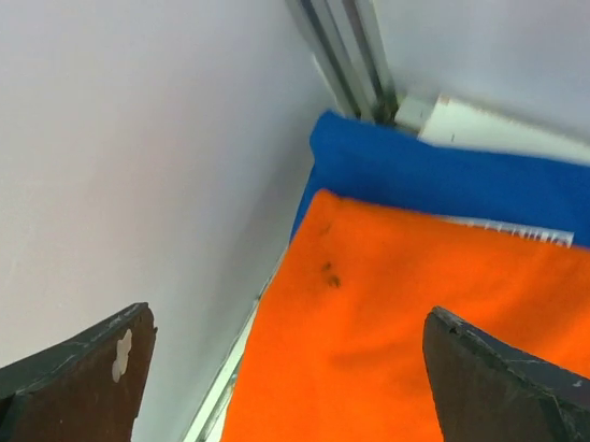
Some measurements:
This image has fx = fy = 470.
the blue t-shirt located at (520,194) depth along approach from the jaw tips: 4 inches.
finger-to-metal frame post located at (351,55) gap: 8 inches.
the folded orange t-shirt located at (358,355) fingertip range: 4 inches.
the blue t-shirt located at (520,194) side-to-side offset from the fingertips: Right: 5 inches.
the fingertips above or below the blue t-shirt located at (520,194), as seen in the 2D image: Below.
